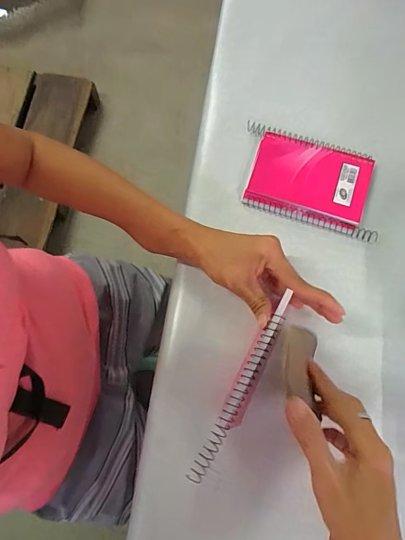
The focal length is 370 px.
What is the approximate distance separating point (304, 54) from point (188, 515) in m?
0.551

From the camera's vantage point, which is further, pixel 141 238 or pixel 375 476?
pixel 141 238

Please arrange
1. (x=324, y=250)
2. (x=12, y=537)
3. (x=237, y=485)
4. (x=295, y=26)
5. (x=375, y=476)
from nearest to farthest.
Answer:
1. (x=375, y=476)
2. (x=237, y=485)
3. (x=324, y=250)
4. (x=295, y=26)
5. (x=12, y=537)

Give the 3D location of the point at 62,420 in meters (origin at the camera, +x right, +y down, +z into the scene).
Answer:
(-0.158, 0.169, 0.416)

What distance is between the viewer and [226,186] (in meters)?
0.437

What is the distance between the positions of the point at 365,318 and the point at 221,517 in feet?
0.819

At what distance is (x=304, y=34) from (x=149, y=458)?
1.793 ft

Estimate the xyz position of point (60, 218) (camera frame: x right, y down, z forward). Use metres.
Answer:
(-0.509, -0.185, 1.297)

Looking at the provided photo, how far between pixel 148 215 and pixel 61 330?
19.8 centimetres

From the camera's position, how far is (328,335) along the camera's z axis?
1.326 ft

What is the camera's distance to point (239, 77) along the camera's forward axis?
0.475 meters

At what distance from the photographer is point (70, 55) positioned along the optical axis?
1541 millimetres

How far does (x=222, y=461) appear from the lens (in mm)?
384

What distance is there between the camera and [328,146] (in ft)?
1.428

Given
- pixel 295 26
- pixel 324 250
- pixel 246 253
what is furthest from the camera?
pixel 295 26

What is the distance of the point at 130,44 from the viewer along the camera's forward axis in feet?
5.228

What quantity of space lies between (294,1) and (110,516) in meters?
0.765

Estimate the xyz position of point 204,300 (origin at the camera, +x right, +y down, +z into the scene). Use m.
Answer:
(0.001, 0.033, 0.406)

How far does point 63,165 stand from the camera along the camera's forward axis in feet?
1.252

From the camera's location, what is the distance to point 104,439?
513mm

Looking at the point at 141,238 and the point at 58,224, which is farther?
the point at 58,224

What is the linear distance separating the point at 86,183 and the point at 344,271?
0.297m

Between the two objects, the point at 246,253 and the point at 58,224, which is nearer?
the point at 246,253
